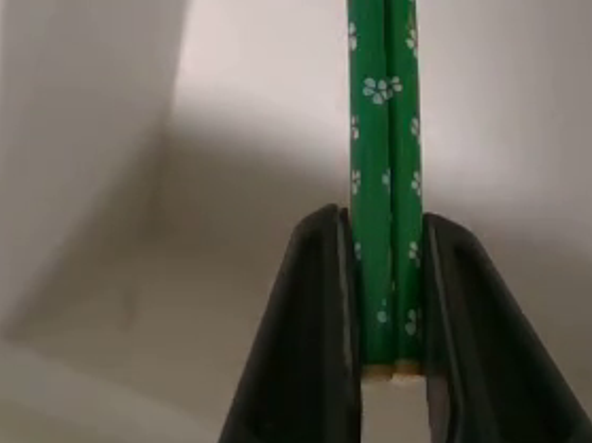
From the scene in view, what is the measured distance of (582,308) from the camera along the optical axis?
12.75 inches

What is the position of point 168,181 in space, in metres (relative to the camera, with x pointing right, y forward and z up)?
(-0.064, 0.358, 0.020)

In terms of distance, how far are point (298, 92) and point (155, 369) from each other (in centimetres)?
14.3

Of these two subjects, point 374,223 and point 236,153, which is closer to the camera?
point 374,223

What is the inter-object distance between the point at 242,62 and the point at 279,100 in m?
0.02

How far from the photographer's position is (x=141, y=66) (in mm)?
300

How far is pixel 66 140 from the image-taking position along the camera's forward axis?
0.26m

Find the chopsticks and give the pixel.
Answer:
(378,149)

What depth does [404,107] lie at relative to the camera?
4.62 inches

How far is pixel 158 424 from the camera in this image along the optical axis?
0.24 m

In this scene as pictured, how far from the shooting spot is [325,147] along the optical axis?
0.33 meters

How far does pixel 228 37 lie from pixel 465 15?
4.24 inches

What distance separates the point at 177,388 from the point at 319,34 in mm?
166

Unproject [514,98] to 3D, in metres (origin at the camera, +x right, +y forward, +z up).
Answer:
(0.096, 0.302, 0.054)

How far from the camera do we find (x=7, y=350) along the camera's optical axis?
0.25m

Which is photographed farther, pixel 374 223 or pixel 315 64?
pixel 315 64

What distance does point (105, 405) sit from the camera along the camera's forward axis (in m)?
0.24
